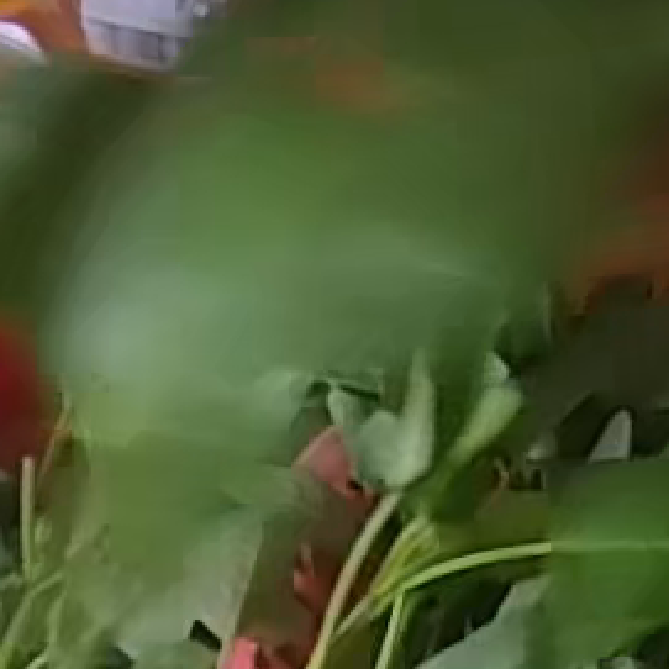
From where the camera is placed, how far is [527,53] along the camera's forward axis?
0.567ft

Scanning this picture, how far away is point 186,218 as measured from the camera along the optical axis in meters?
0.16

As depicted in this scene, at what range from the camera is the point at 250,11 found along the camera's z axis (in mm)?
170

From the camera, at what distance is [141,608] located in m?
0.47

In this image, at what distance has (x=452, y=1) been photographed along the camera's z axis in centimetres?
17.2

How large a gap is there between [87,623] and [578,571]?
0.26 metres

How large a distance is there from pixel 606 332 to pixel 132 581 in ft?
0.58

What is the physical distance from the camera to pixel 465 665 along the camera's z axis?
0.28 m

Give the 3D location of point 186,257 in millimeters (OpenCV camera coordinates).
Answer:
(-17, -9, 160)

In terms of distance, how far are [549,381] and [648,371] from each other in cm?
3.7

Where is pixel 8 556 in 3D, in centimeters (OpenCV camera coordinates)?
(-11.5, 7.8, 50.2)

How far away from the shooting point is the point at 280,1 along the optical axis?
0.17 m

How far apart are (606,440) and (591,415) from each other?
0.034 feet

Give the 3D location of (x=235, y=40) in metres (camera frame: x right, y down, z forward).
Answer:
(-0.012, -0.036, 0.168)

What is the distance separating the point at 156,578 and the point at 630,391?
168 mm

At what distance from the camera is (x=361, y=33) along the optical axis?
17.0 cm

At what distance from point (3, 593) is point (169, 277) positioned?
1.161 feet

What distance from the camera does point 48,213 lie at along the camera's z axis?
165 mm
